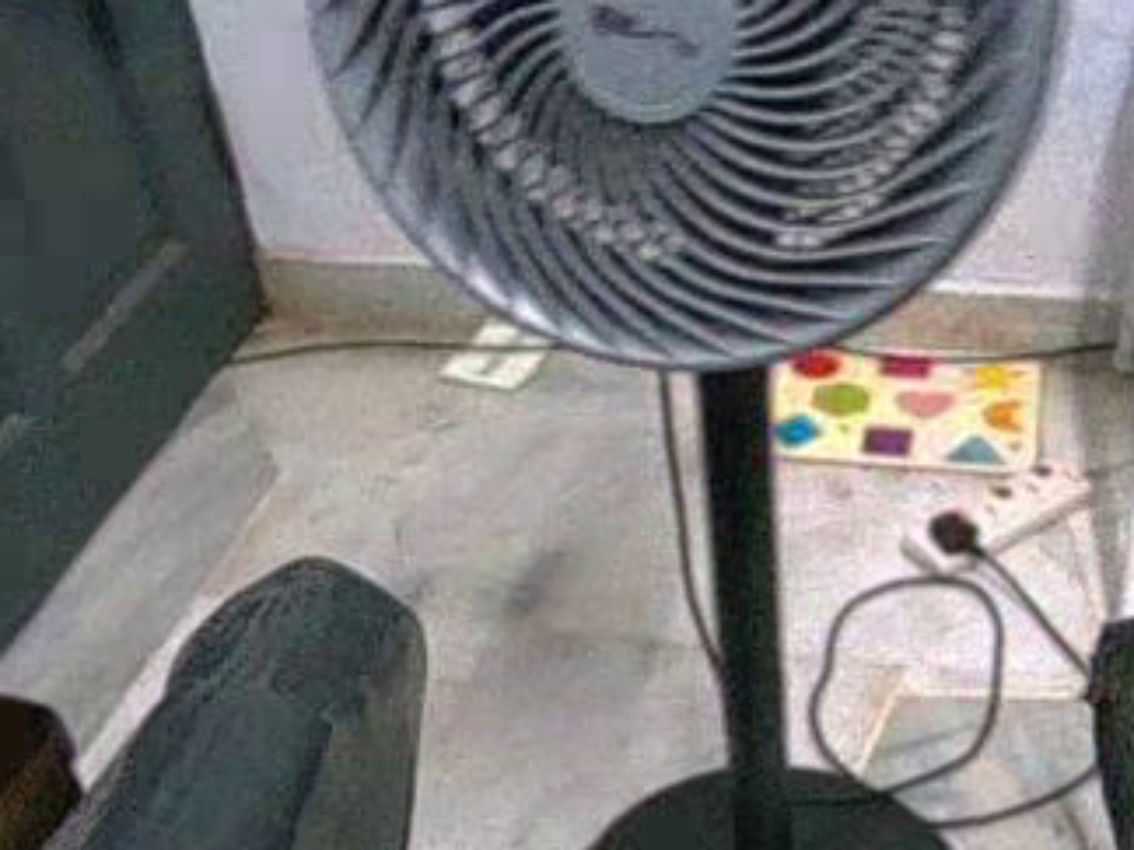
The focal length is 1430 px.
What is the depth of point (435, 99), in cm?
51.0
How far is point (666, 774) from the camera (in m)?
1.097
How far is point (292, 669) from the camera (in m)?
0.079
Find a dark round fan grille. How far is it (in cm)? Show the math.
Location: (684, 29)
Opposite edges: (323, 59), (1048, 59)
Size in pixels = 1048 - 323 = 725 px
Physical size ≈ 24.7 cm
Depth = focal length × physical size / size in pixels = 1430 × 24.7 / 725 = 48.7 cm
